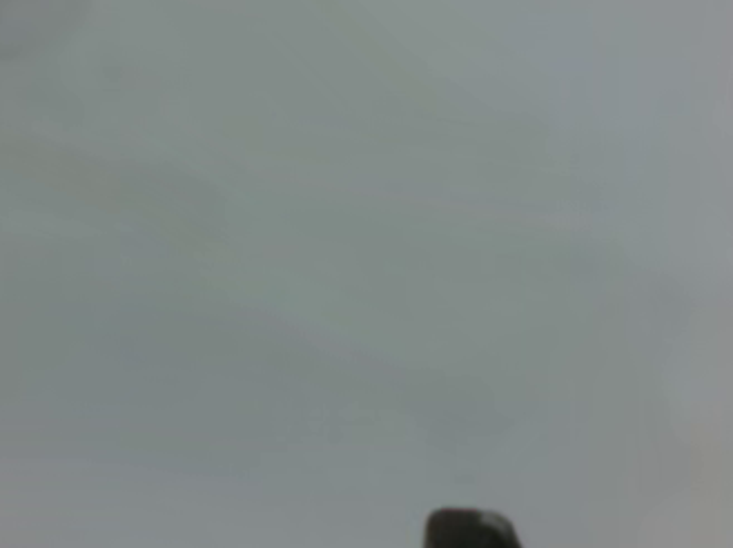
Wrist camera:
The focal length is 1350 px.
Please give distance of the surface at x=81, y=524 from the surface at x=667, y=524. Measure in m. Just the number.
0.210
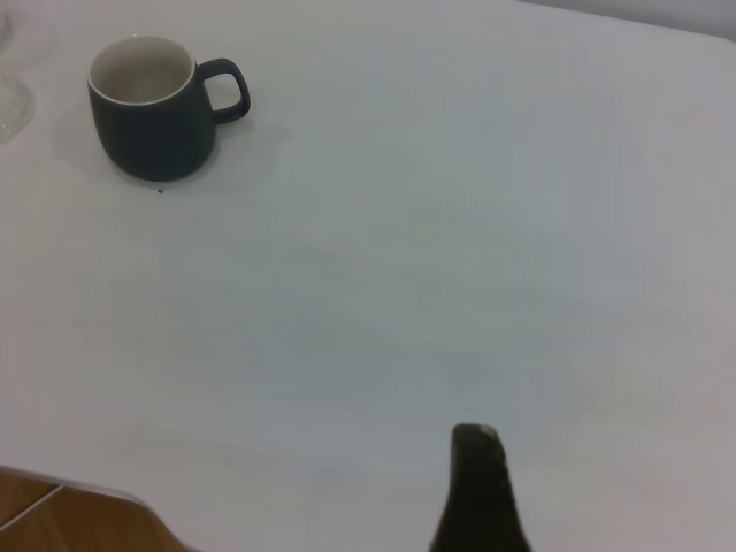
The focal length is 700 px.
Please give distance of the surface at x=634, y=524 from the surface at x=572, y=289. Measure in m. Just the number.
0.179
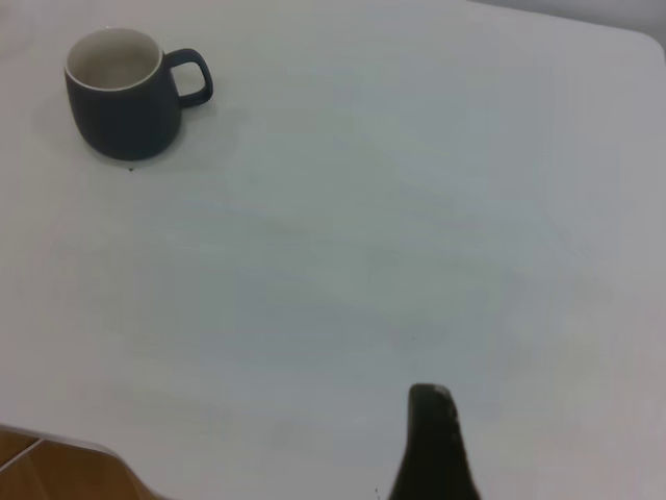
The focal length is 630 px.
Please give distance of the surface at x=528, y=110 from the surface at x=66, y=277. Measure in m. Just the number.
0.466
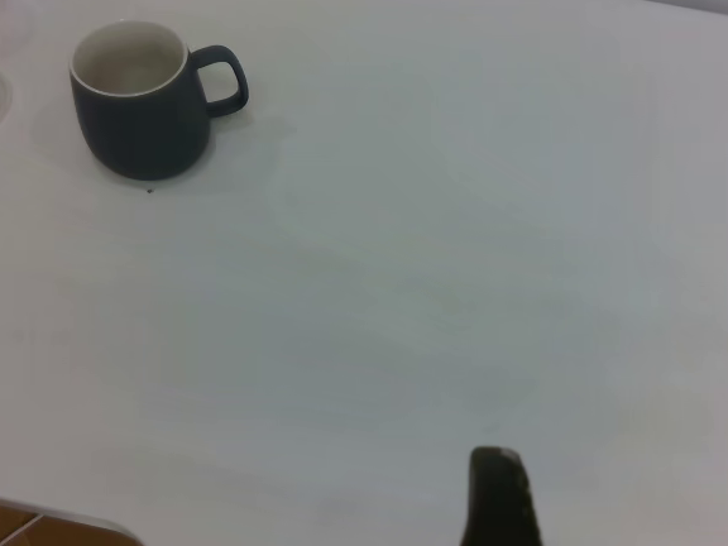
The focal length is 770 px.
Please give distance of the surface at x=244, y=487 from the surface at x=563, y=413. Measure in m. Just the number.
0.209
